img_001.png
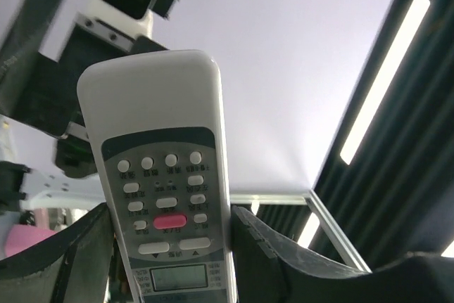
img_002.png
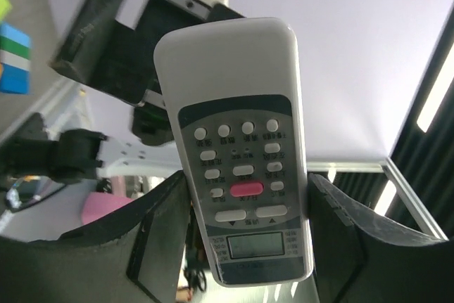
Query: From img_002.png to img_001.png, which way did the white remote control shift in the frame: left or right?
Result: Left
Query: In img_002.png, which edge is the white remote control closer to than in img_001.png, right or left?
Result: Right
